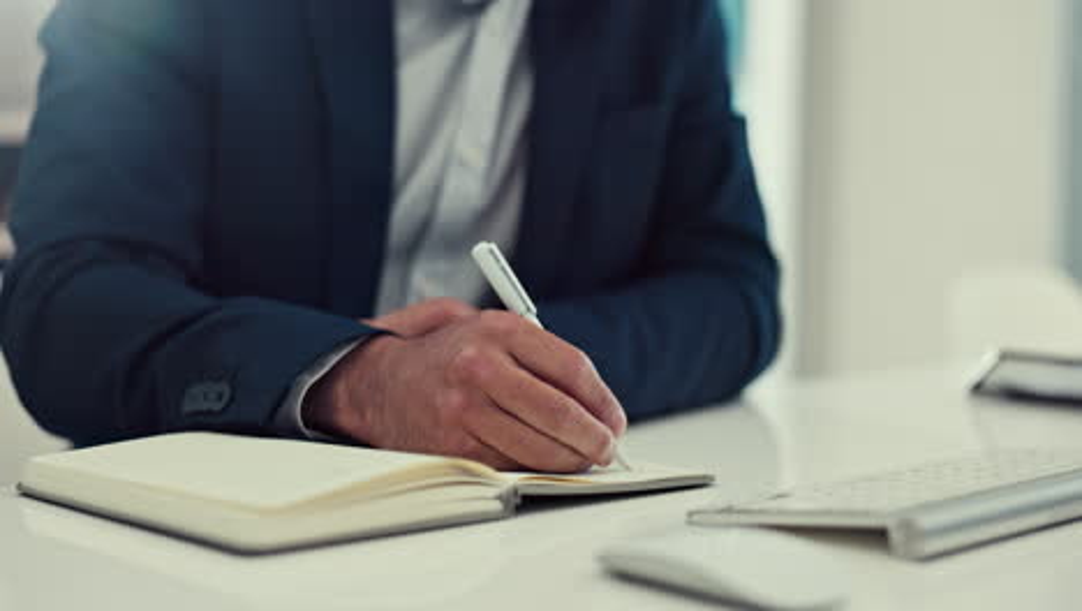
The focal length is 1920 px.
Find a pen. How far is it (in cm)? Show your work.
Position in the image: (516, 297)
Edge pixels: (479, 244), (630, 468)
Span in the image = √((630 − 479)² + (468 − 244)²) = 270 px
Real span ≈ 11.4 cm
Depth = focal length × real span ÷ span in the image = 1920 × 11.4 ÷ 270 = 81.1 cm
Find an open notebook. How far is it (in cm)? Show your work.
Position in the image: (297, 489)
Edge pixels: (19, 482), (706, 482)
Span in the image = 706 − 19 = 687 px
Real span ≈ 24.8 cm
Depth = focal length × real span ÷ span in the image = 1920 × 24.8 ÷ 687 = 69.3 cm
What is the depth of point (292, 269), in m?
1.074
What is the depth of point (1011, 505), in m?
0.695
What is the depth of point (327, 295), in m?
1.072
